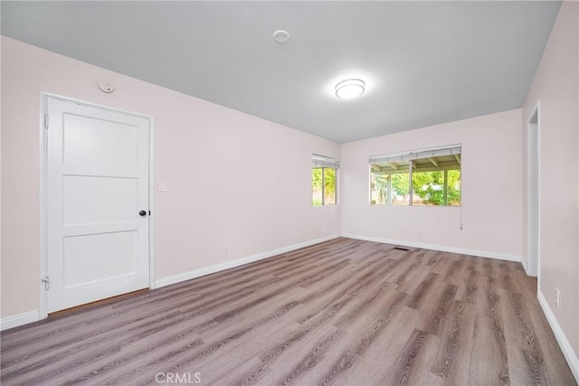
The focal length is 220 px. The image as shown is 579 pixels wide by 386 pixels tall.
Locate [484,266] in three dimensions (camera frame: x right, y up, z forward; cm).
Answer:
(306, -115, 343)

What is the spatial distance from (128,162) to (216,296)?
1.90m

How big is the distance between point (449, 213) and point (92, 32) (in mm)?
5756

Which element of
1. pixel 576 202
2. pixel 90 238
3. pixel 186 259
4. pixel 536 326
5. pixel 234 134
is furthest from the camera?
pixel 234 134

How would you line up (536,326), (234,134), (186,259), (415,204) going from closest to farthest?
(536,326)
(186,259)
(234,134)
(415,204)

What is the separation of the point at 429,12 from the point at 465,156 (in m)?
3.37

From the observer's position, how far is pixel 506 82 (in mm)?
2766

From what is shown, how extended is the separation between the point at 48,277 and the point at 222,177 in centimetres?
212

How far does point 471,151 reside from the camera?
4.06 m

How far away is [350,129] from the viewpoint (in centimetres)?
473

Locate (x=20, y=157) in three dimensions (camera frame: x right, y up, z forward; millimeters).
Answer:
(-2469, 324, 2006)

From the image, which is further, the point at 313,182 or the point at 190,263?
the point at 313,182

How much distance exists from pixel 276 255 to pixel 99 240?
2.65 metres

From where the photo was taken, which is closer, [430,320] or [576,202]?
[576,202]

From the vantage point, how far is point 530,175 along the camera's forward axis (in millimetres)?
3051

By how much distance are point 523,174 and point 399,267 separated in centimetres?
249

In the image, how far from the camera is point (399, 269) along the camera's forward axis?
333 centimetres

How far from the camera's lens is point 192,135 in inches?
122

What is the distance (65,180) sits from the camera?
224 cm

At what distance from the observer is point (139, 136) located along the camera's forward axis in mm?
2686

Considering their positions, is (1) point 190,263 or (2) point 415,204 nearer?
(1) point 190,263

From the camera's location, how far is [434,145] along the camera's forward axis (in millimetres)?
4441

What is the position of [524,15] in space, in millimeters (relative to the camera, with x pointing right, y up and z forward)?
(1883, 1422, 1754)
